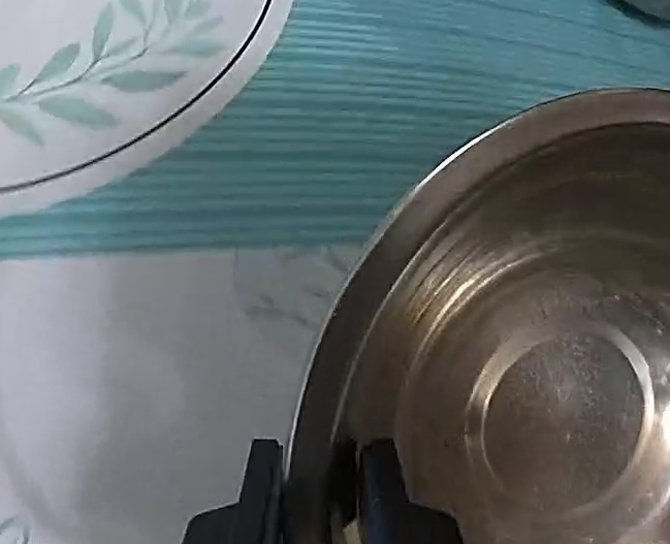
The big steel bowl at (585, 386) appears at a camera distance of 151 mm.
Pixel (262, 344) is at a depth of 160 mm.
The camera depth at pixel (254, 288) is 164 mm.
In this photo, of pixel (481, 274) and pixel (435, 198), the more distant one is pixel (481, 274).
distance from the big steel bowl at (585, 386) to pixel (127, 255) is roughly 121 mm
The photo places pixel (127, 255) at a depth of 155 mm.
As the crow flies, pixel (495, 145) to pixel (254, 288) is 78 mm.
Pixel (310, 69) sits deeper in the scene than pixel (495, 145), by 80 mm.
